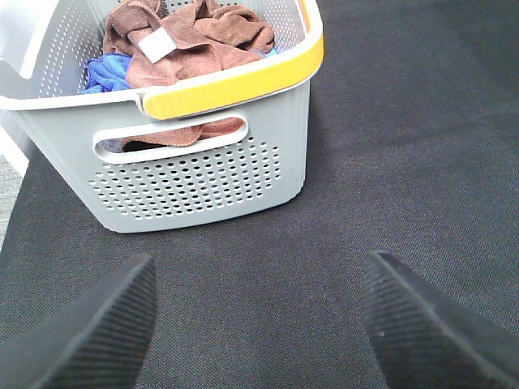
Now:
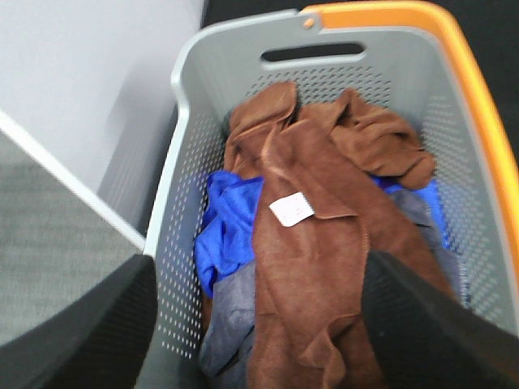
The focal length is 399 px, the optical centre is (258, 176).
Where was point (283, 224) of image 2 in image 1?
[152, 61]
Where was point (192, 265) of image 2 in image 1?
hidden
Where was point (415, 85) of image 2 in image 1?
out of view
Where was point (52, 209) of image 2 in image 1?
out of view
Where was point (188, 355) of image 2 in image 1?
hidden
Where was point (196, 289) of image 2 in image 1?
hidden
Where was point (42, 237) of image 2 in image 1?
out of view
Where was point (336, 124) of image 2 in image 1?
[197, 18]
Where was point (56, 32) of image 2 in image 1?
out of view
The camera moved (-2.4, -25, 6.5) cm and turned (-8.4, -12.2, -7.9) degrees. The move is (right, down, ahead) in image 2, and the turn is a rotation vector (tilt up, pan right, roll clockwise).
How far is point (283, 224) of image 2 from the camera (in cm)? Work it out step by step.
In image 1: (152, 61)
Lens distortion: small
Without the rotation = (152, 61) rotated by (8.4, 12.2, 7.9) degrees = (257, -9)
Disparity in y = -9 - 224 = -233 px
Pixels from centre = -9 - 176 = -185 px
Depth = (focal length · move down - pixels from centre · move ahead) / disparity = (399 · (-25) - (-185) · 6.5) / (-233) = (-9975 - (-1202.5)) / (-233) = -8772.5 / (-233) = 37.7 cm
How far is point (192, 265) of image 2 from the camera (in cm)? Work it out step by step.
In image 1: hidden, so can't triangulate
Depth ≈ 40.9 cm
